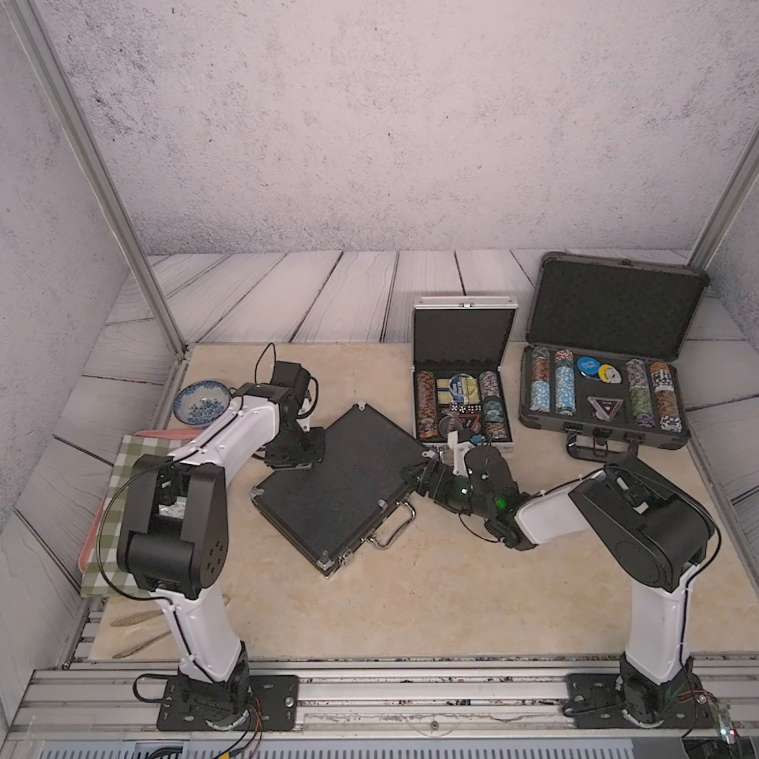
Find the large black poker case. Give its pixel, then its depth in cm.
(605, 355), 112.6 cm
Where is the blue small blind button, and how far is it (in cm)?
(588, 366), 110.9 cm
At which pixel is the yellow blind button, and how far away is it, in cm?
(606, 373), 110.3 cm
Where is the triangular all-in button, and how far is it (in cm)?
(606, 409), 104.9 cm
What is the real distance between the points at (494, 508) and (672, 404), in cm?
51.1
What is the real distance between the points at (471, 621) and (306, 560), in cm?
29.6
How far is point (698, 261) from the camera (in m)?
1.059
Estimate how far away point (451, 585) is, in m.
0.863
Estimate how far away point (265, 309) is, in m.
1.199
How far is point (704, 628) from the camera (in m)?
0.820
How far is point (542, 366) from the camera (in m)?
1.108
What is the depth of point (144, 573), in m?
0.506
